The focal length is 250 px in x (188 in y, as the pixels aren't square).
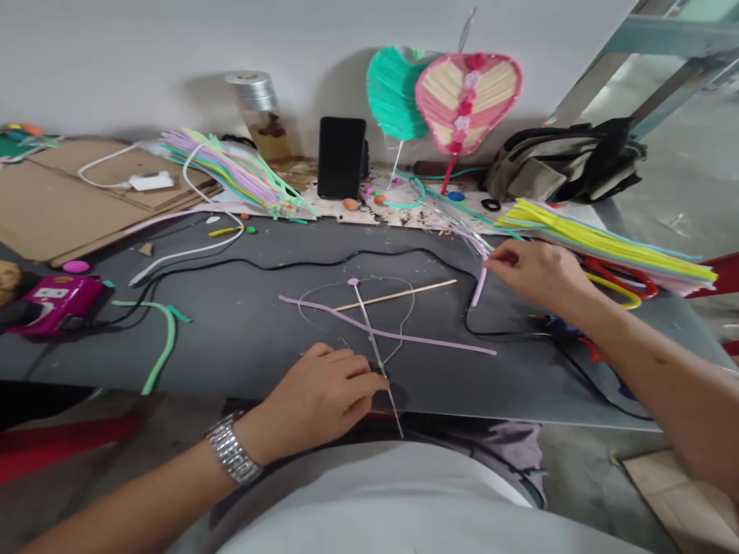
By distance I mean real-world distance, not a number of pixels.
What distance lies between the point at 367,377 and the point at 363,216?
0.333 m

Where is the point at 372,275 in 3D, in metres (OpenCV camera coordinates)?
(0.004, -0.003, 0.381)

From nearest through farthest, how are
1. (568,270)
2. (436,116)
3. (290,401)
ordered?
(290,401) < (568,270) < (436,116)

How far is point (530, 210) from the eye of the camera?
15.94 inches

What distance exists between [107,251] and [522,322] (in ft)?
2.112

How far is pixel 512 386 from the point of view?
0.294 m

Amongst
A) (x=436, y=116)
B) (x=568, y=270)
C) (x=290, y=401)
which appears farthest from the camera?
(x=436, y=116)

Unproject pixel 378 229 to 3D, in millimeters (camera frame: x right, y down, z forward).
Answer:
(16, -112, 442)

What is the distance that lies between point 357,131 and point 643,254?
0.519 meters

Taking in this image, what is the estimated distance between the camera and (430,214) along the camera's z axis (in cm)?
45.8

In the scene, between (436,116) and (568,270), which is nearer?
(568,270)

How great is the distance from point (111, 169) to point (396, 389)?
696 millimetres

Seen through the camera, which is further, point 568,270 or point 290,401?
point 568,270

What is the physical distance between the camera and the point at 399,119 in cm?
40.8

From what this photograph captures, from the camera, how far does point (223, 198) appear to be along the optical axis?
0.460m

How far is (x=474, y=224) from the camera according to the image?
0.448 metres

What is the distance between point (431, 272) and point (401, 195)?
0.232 metres

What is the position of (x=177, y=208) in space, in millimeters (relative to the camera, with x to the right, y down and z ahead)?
(-333, -158, 431)

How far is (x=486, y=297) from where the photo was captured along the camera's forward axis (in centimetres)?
36.6

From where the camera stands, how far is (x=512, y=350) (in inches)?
12.62

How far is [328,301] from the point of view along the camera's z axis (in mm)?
348

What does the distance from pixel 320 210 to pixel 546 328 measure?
1.406ft
